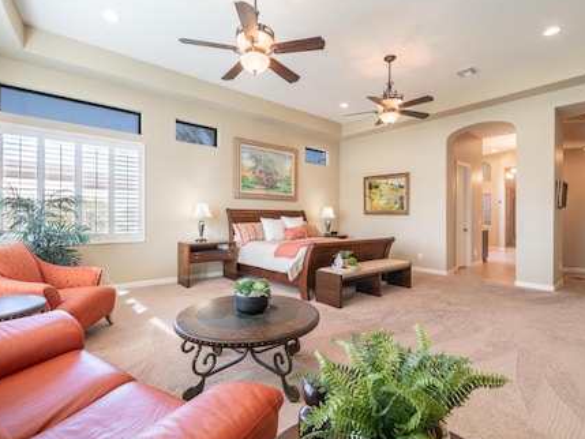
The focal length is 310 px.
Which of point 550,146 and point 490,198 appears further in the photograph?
point 490,198

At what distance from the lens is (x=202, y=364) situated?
8.11 feet

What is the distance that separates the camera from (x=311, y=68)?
453cm

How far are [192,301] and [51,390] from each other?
290cm

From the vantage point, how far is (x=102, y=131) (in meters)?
4.71

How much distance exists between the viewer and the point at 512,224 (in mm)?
10010

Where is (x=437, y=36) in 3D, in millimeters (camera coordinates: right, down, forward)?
(1747, -2200, 3612)

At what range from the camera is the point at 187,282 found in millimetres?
5018

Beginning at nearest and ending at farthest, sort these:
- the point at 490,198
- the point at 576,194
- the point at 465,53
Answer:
the point at 465,53
the point at 576,194
the point at 490,198

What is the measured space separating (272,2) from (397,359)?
3.51m

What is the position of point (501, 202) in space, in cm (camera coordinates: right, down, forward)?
(664, -54, 951)

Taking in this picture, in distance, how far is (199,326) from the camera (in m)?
2.06

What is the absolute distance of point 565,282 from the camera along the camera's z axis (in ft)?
16.8

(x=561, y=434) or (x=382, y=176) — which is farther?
(x=382, y=176)

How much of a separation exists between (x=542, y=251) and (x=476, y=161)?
2.97 metres

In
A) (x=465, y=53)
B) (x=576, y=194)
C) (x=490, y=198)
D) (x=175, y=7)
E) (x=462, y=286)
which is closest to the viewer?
(x=175, y=7)

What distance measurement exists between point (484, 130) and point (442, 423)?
6.77m

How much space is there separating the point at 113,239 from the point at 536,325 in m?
5.56

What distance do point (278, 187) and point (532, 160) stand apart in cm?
455

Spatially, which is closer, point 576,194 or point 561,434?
point 561,434

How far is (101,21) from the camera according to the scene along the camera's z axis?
363cm

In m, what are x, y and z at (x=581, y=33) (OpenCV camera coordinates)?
(3.42, -2.19, 3.46)

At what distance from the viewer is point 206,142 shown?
5.76 meters
